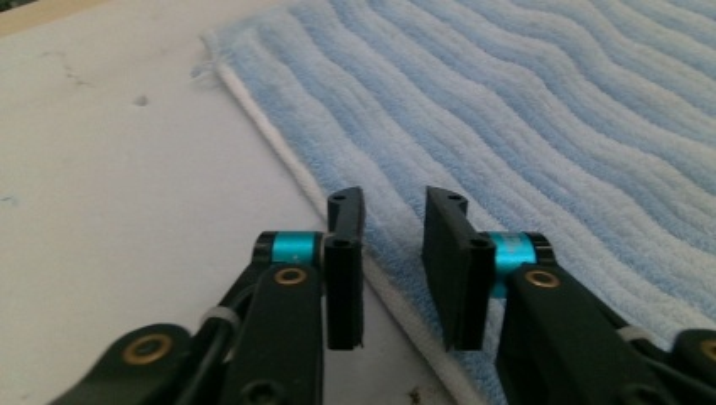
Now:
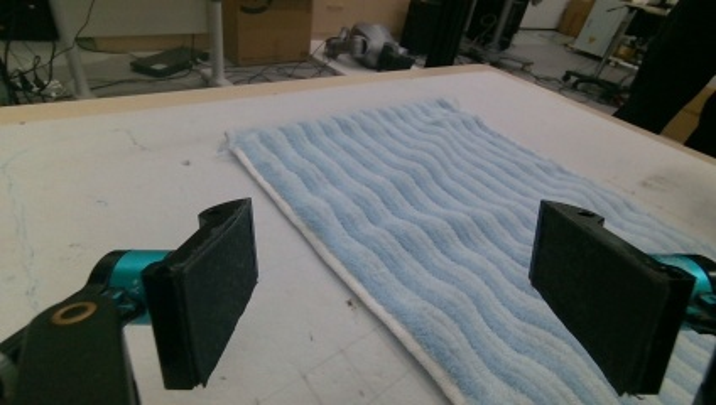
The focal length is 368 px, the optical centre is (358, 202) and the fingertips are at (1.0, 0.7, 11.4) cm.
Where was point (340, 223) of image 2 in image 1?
[411, 212]
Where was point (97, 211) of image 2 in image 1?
[3, 220]
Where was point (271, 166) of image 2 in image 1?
[279, 91]
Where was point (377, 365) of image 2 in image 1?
out of view
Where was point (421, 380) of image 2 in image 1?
out of view
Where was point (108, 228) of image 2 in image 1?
[16, 252]
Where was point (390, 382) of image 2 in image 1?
out of view
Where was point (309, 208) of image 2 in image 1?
[349, 180]
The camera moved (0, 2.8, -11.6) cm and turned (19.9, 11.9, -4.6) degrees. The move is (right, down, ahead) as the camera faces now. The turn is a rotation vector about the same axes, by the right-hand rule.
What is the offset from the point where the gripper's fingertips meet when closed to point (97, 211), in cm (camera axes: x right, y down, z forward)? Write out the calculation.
Same point in image 1: (3, 220)
Lens distortion: small
Without the rotation = (3, 220) rotated by (-19.9, -11.9, 4.6) degrees = (-234, 338)
Disparity in x = -234 - 97 = -331 px
Pixels from centre = -234 - 358 = -592 px
Depth = (focal length * move right - pixels from centre * move ahead) / disparity = (368 * 0 - (-592) * (-11.6)) / (-331) = (0 - 6867.2) / (-331) = -6867.2 / (-331) = 20.7 cm
Right of the camera = (x - centre x) * depth / focal length = (97 - 358) * 20.7 / 368 = -14.7 cm
Down from the camera = (y - centre y) * depth / focal length = (211 - 202) * 20.7 / 368 = 0.5 cm
Offset = (right, down, depth) - fingertips = (-14.7, 0.5, 20.7) - (1.0, 0.7, 11.4) = (-15.7, -0.2, 9.3) cm
Would the fingertips close on that exact spot? no
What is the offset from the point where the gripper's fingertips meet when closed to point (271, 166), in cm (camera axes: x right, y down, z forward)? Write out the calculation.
Same point in image 1: (279, 91)
Lens distortion: small
Without the rotation = (279, 91) rotated by (-19.9, -11.9, 4.6) degrees = (204, 210)
Disparity in x = 204 - 271 = -67 px
Pixels from centre = 204 - 358 = -154 px
Depth = (focal length * move right - pixels from centre * move ahead) / disparity = (368 * 0 - (-154) * (-11.6)) / (-67) = (0 - 1786.4) / (-67) = -1786.4 / (-67) = 26.7 cm
Right of the camera = (x - centre x) * depth / focal length = (271 - 358) * 26.7 / 368 = -6.3 cm
Down from the camera = (y - centre y) * depth / focal length = (166 - 202) * 26.7 / 368 = -2.6 cm
Offset = (right, down, depth) - fingertips = (-6.3, -2.6, 26.7) - (1.0, 0.7, 11.4) = (-7.3, -3.3, 15.3) cm
Would the fingertips close on that exact spot? no
